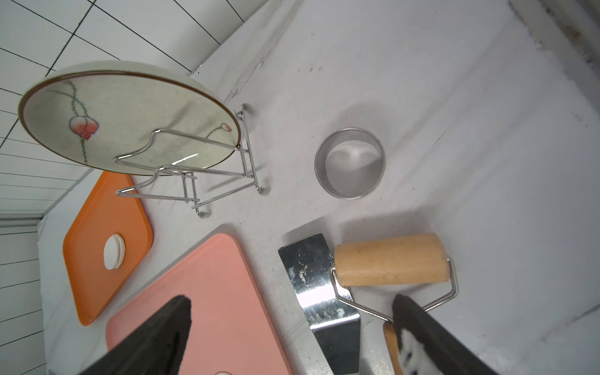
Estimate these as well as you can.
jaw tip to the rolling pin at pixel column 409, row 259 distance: 126 mm
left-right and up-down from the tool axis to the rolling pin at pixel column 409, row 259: 96 mm right / 41 mm down
